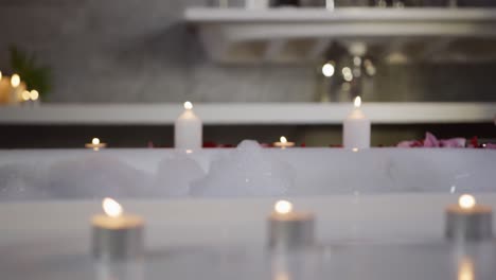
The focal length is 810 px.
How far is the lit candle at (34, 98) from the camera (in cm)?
319.4
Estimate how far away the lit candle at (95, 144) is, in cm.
205.3
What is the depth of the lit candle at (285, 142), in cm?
209.2
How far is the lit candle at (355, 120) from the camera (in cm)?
204.7
